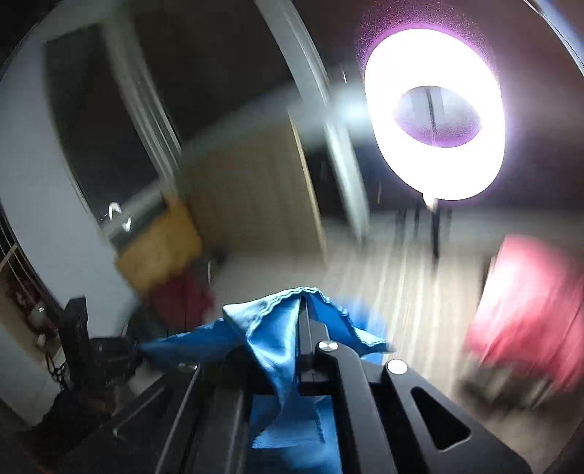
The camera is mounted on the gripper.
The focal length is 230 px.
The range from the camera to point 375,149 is 56.4 centimetres.
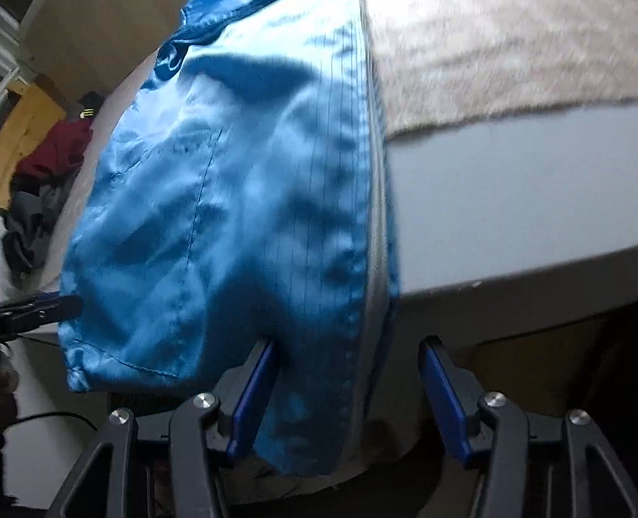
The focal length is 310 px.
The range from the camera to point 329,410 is 11.0 centimetres.
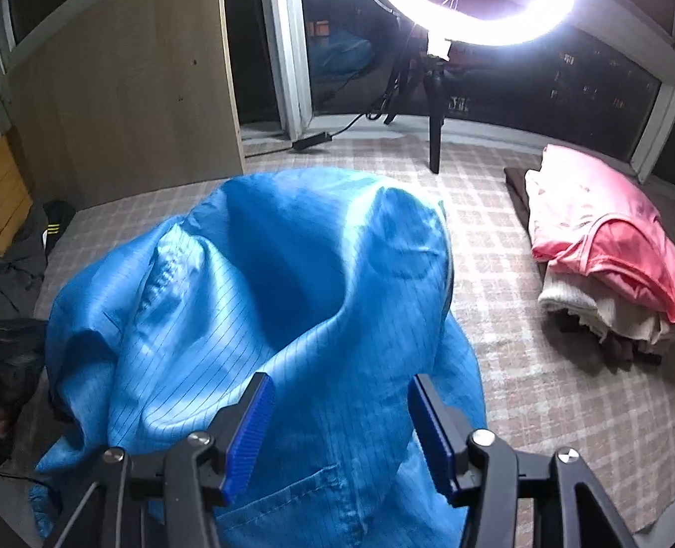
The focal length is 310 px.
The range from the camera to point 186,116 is 42.1 centimetres.
